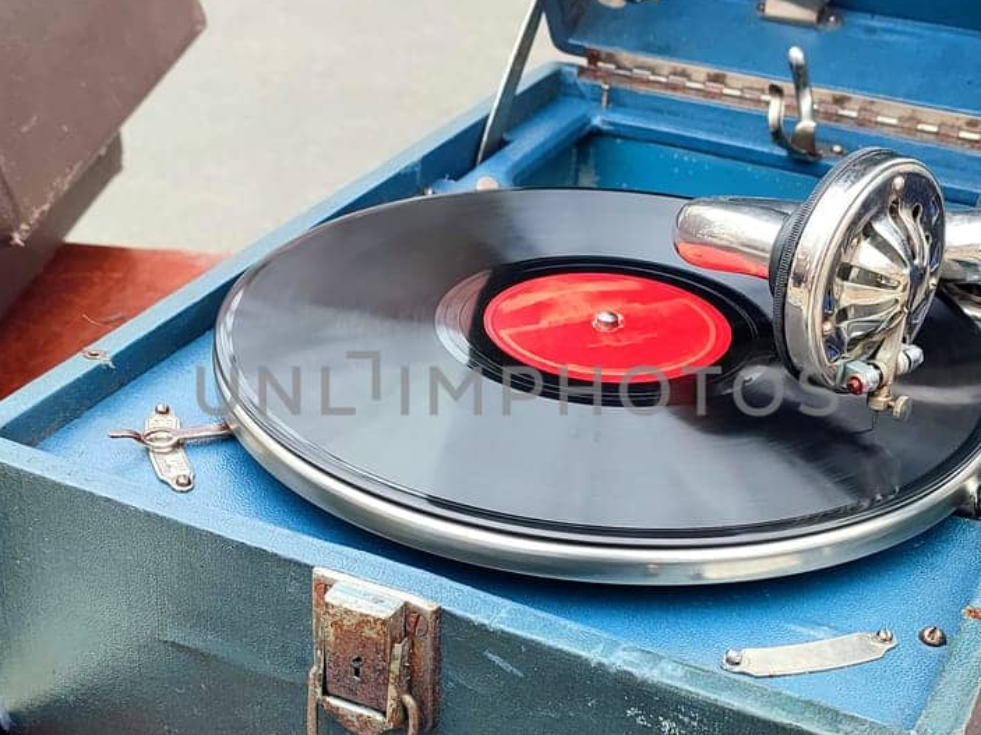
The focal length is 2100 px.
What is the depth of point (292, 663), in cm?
59.4
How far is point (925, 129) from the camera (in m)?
0.91
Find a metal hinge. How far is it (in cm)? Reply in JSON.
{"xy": [854, 112], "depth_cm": 92.6}
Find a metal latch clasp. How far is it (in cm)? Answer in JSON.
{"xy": [373, 670], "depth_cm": 57.1}
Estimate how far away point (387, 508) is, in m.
0.60
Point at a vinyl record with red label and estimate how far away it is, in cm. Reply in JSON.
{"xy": [578, 395], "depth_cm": 66.4}
